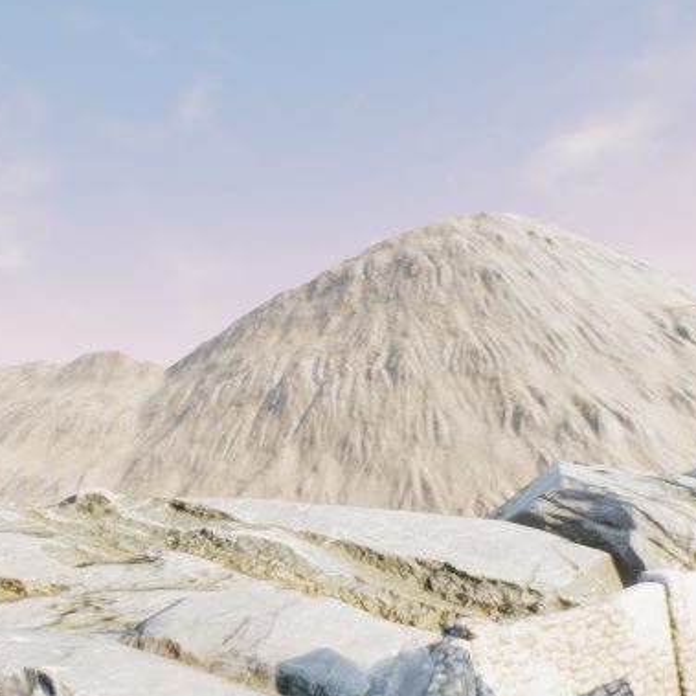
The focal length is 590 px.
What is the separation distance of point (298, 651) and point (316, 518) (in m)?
8.14

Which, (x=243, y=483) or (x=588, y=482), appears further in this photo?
(x=243, y=483)

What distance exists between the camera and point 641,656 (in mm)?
12341

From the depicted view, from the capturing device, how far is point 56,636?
735 cm

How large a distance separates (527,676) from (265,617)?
194 inches

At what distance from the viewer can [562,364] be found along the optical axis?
6197 cm

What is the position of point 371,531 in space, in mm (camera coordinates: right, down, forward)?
(659, 5342, 16441)

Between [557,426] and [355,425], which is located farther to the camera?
[355,425]

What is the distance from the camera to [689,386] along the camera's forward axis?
2276 inches

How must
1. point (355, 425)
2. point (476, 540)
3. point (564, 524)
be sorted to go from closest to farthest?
point (476, 540), point (564, 524), point (355, 425)

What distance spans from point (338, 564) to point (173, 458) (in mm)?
52082

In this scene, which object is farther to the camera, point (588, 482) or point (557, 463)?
point (557, 463)

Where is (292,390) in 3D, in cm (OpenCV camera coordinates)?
(-641, 517, 6617)

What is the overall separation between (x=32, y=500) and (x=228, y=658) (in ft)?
200

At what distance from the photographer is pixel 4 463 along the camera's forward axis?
221ft

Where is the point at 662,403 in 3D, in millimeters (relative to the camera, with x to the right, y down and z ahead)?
(27550, 5471, 55595)

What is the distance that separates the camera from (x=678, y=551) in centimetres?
1817

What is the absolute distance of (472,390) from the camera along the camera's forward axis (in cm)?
5977

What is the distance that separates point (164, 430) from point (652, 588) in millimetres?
66622

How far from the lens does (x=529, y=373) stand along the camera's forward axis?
199 ft

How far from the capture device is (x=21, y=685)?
5400 millimetres

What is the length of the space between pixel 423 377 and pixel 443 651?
5397 cm

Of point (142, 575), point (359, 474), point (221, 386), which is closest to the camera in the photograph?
point (142, 575)
